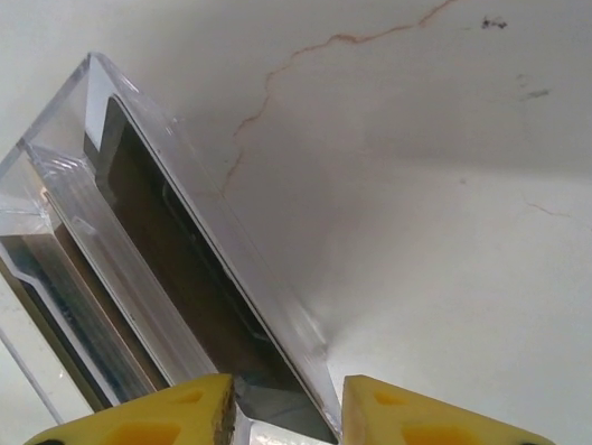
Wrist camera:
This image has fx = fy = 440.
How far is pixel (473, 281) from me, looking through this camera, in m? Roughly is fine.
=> 0.14 metres
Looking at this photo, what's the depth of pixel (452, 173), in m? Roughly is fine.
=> 0.14 metres
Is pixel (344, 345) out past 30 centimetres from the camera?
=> no
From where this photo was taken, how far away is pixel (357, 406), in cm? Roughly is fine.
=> 8 centimetres
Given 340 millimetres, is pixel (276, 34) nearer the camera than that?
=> yes
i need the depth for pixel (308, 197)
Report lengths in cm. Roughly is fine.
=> 15 centimetres
